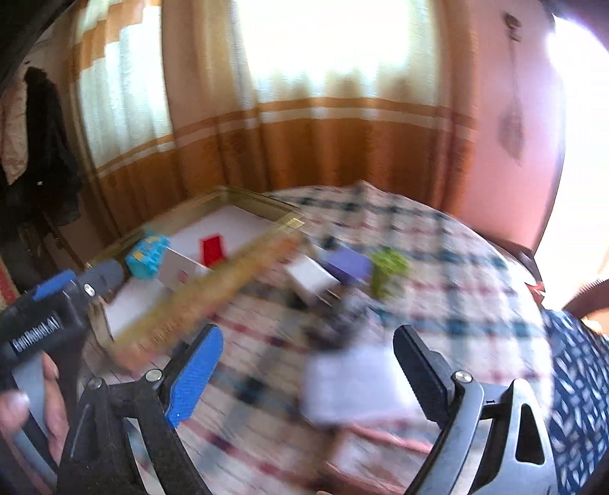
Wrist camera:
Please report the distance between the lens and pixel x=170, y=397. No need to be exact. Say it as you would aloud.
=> six centimetres
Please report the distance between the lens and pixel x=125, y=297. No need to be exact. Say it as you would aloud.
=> twenty-four centimetres
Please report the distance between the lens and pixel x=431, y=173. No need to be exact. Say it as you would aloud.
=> fifty-five centimetres
